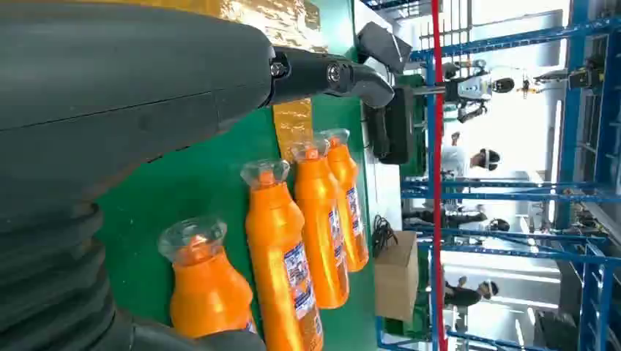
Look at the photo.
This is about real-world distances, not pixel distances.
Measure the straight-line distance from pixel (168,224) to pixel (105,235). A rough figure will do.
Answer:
About 0.06m.
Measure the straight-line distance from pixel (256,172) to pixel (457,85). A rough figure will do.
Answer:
About 1.95m.
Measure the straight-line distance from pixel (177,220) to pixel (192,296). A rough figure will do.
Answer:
About 0.08m.
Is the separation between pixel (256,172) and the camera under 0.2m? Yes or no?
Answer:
No.
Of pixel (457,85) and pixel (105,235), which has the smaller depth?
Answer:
Pixel (105,235).
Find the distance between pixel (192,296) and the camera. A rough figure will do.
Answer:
About 0.28m.
